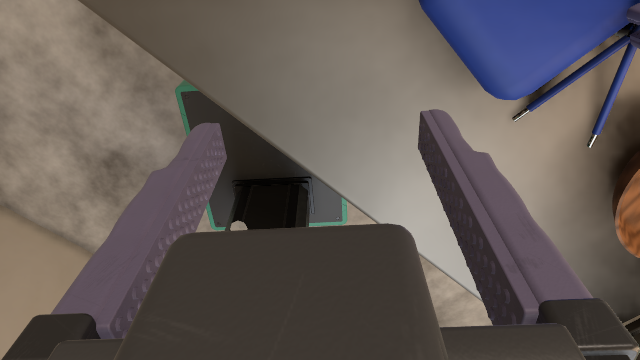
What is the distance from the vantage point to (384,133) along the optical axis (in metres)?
0.441

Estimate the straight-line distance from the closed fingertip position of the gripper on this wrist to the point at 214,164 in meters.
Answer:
0.045

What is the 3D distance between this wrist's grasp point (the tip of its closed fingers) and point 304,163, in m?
0.296

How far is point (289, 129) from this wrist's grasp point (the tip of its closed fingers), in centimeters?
27.7

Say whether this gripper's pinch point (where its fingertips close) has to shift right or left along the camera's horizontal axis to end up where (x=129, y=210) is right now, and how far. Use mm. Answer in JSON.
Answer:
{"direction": "left", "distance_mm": 54}

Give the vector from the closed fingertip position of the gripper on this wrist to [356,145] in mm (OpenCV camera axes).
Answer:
(41, -20, 282)

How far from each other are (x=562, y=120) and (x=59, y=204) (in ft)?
5.104

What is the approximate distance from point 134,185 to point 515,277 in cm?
146.4

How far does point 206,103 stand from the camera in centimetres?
96.3

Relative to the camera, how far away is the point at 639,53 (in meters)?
0.392

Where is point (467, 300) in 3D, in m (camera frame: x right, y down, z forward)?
(0.611, 0.499, 1.666)

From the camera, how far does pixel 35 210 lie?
1.444 m

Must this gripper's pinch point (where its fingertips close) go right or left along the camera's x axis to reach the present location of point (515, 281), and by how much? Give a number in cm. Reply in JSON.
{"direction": "right", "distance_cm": 4.0}

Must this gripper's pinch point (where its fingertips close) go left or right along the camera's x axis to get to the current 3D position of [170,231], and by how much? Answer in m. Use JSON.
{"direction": "left", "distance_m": 0.042}

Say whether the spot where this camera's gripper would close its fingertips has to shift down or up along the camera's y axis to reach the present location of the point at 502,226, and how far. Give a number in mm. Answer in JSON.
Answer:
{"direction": "down", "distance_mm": 30}

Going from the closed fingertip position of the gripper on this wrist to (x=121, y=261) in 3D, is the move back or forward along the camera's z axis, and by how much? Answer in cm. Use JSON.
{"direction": "back", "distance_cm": 7.3}

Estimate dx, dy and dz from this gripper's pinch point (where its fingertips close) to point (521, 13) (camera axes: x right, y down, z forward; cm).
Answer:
(16.3, -11.6, 15.9)

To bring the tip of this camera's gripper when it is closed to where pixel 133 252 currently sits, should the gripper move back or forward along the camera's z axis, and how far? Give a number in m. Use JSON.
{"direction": "back", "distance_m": 0.070}

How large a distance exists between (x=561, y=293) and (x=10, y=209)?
1791mm

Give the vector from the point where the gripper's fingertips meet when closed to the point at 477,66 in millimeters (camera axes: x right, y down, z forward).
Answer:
(141, -83, 193)
